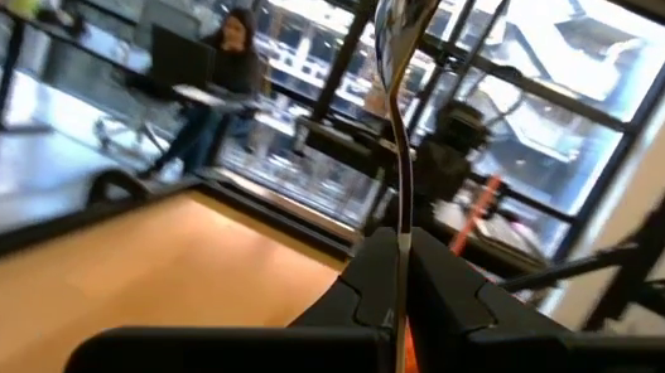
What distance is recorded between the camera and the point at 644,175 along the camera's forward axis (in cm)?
259.9

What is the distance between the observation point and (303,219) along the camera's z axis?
0.778 m

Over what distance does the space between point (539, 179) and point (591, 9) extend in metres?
1.243

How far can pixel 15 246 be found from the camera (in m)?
0.403

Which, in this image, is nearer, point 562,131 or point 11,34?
point 11,34

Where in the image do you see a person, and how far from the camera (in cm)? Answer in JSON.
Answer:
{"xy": [225, 59], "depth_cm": 255.9}

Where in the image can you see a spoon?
[413,13]

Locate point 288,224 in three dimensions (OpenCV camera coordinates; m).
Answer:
(-0.076, 0.067, 0.721)

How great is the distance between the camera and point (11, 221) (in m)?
1.747

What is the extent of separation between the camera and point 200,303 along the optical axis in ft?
1.469

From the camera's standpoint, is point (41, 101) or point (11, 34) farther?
point (41, 101)

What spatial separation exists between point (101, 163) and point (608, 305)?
2.814 m

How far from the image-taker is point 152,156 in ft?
9.789

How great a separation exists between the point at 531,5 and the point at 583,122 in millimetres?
927

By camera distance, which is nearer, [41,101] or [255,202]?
[255,202]

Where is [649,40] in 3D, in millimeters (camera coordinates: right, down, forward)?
(2178, -1001, 2666)

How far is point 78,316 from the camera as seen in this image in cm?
36.1

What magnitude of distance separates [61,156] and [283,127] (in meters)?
1.555

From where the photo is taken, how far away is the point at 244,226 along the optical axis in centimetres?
67.5
